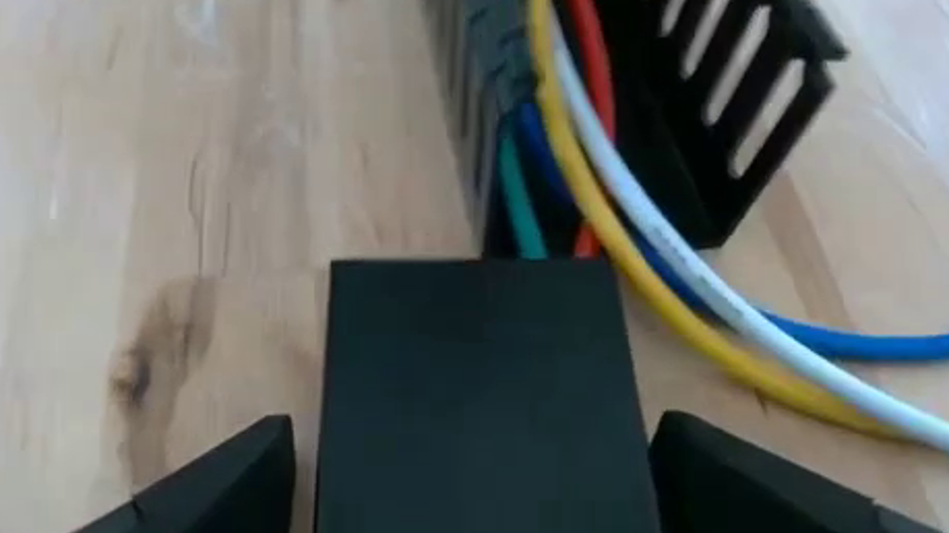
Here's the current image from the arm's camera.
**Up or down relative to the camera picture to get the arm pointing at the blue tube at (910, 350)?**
up

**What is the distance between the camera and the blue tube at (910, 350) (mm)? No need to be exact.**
about 121 mm

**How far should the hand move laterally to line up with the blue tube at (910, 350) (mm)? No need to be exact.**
right by 77 mm

